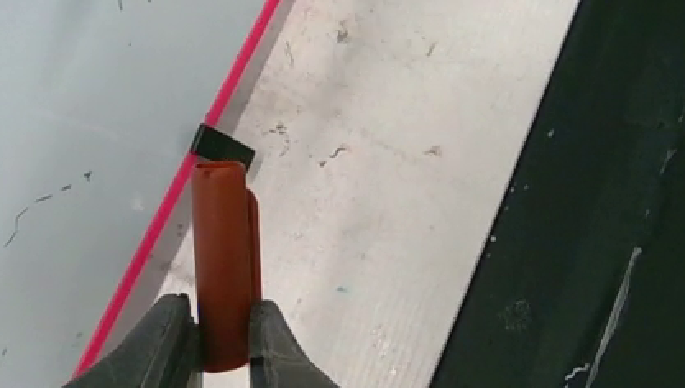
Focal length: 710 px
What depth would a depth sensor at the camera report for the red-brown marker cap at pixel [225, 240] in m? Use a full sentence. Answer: The distance between the lens and the red-brown marker cap at pixel [225, 240] is 0.137 metres.
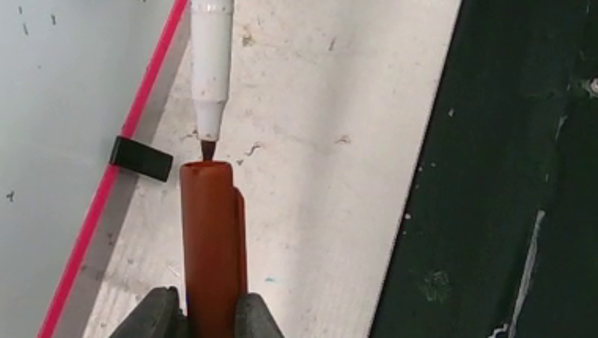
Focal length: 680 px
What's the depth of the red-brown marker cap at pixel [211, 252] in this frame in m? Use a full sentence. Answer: Judging by eye, the red-brown marker cap at pixel [211, 252] is 0.137 metres from the camera.
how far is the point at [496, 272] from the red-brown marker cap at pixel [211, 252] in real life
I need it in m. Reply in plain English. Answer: Straight-line distance, the red-brown marker cap at pixel [211, 252] to the point at [496, 272]: 0.225 metres.
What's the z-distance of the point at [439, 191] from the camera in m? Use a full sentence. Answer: The point at [439, 191] sits 0.338 metres from the camera.
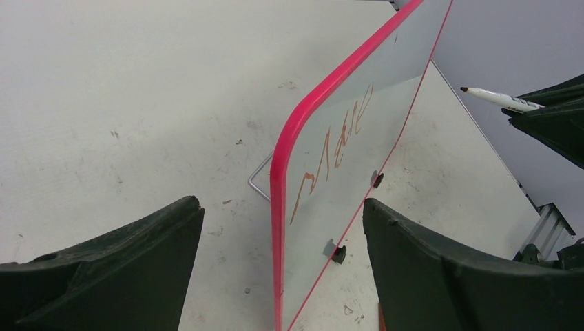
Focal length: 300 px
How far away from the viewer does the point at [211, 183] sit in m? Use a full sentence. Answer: The distance from the camera to the point at [211, 183] is 0.383 metres.
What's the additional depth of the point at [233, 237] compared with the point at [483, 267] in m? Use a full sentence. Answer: The point at [233, 237] is more remote from the camera than the point at [483, 267] by 0.303 metres.
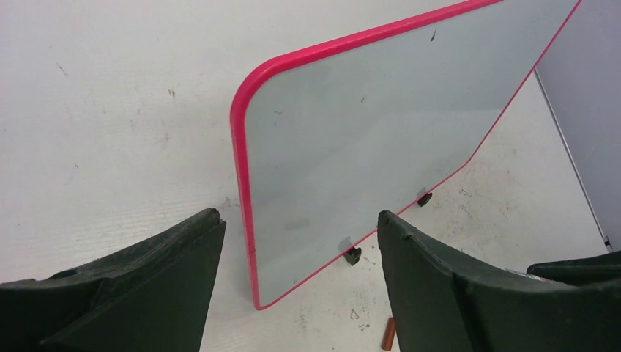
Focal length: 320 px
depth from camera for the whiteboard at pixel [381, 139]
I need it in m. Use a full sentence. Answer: The distance from the camera to the whiteboard at pixel [381, 139] is 0.254 metres.
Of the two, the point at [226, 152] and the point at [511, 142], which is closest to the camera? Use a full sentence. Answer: Of the point at [226, 152] and the point at [511, 142], the lower depth value goes to the point at [226, 152].
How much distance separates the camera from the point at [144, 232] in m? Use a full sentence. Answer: The point at [144, 232] sits 0.346 metres from the camera.
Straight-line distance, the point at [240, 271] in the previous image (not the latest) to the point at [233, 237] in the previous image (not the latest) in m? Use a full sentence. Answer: The point at [233, 237] in the previous image (not the latest) lies at a distance from the point at [240, 271] in the previous image (not the latest) of about 0.041 metres.
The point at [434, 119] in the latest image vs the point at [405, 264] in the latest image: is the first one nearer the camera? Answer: No.
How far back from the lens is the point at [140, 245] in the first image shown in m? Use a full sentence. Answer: The range from the camera to the point at [140, 245] in the first image shown is 0.279 metres.
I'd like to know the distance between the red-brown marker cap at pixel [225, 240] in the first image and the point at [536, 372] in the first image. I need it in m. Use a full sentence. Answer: A straight line from the red-brown marker cap at pixel [225, 240] in the first image to the point at [536, 372] in the first image would be 0.225 metres long.
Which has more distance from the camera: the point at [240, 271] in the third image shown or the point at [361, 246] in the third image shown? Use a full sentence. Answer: Given the point at [361, 246] in the third image shown and the point at [240, 271] in the third image shown, the farther one from the lens is the point at [361, 246] in the third image shown.
